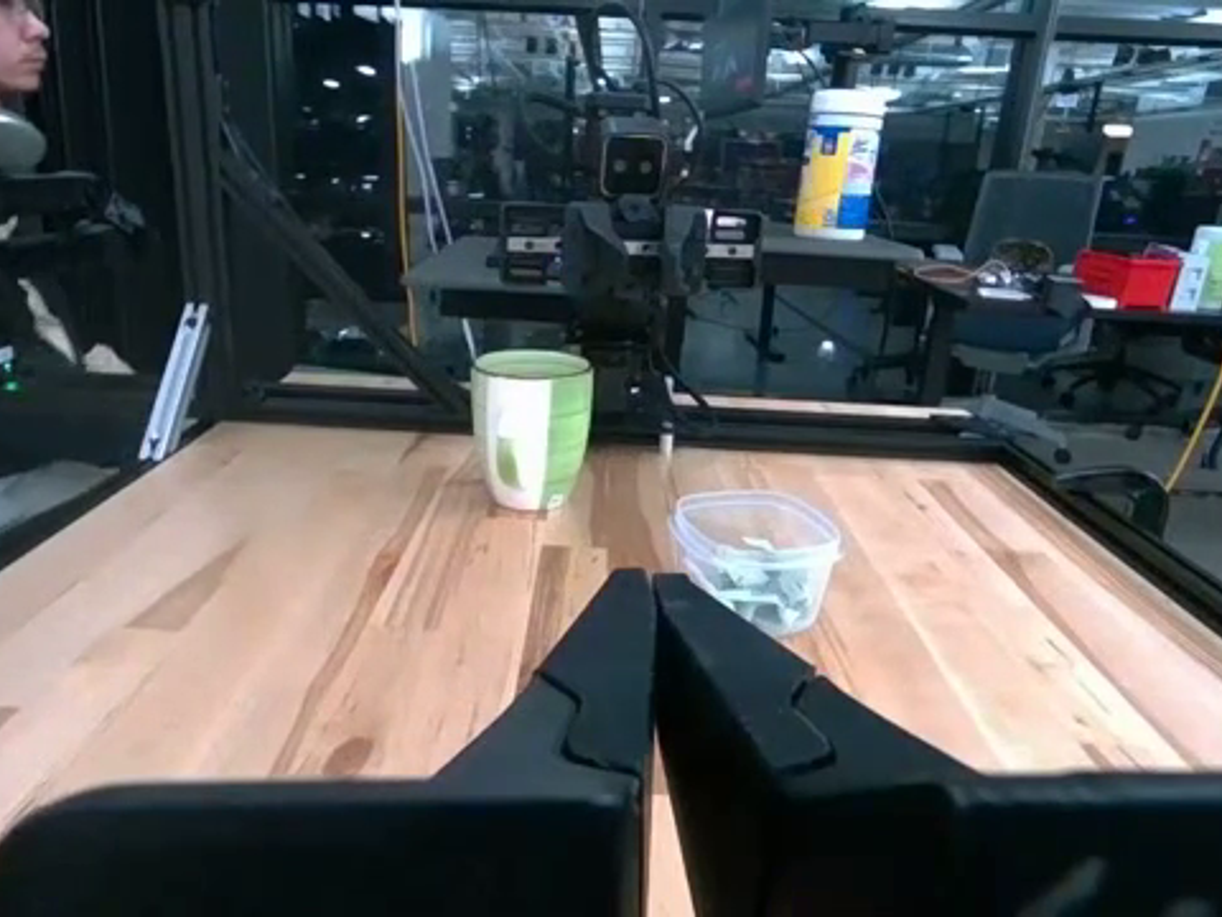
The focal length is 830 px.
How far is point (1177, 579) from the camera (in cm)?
53.1
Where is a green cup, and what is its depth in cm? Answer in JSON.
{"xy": [530, 383], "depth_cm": 55.4}
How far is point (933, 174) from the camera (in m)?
3.372
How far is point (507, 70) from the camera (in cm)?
321.8
